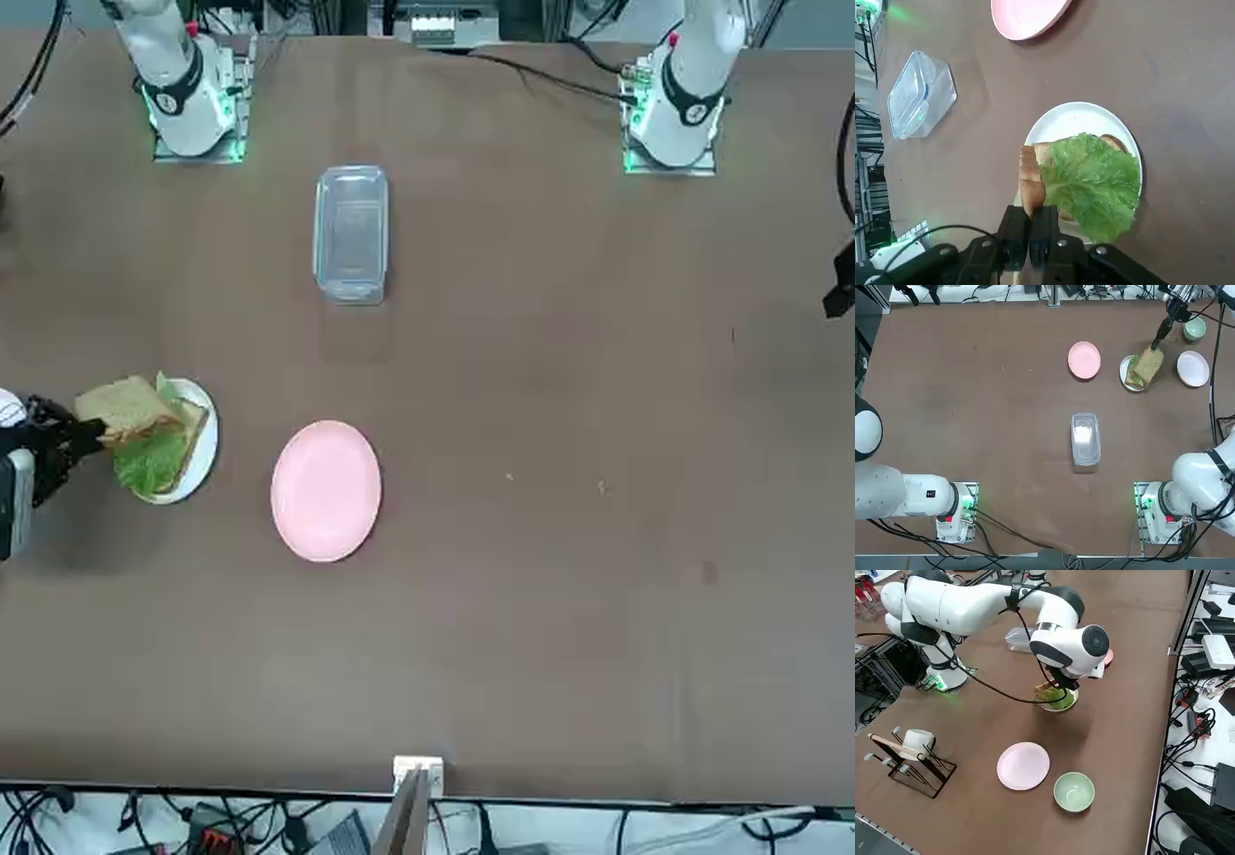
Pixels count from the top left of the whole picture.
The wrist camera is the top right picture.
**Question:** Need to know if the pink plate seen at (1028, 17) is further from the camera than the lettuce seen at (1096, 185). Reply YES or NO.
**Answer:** YES

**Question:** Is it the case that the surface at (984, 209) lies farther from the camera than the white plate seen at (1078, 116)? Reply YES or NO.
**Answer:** YES

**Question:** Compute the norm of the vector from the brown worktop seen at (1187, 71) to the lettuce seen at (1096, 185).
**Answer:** Around 15.7 cm

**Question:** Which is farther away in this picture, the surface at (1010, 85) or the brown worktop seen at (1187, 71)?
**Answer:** The surface at (1010, 85)

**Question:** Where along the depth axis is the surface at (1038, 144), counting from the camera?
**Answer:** Around 33.9 cm

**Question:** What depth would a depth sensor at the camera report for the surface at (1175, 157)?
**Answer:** Around 24.6 cm

